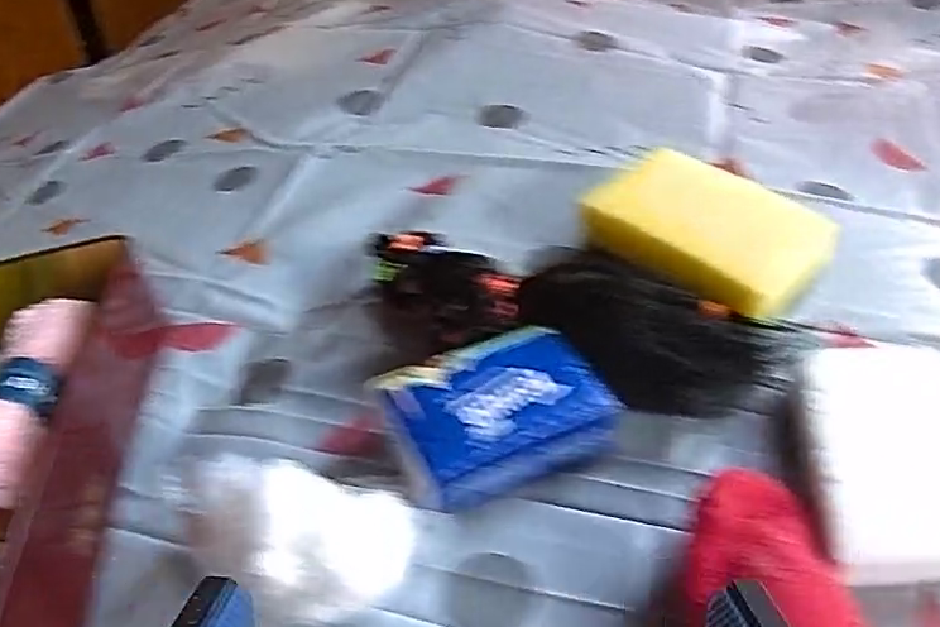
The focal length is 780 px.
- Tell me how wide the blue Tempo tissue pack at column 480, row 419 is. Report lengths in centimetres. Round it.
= 8
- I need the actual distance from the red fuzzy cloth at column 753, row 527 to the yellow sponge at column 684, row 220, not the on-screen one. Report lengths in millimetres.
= 156
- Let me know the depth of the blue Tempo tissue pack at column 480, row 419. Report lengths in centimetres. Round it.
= 27
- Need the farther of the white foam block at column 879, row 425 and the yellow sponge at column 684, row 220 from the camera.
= yellow sponge
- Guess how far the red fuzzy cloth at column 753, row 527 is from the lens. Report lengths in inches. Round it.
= 9
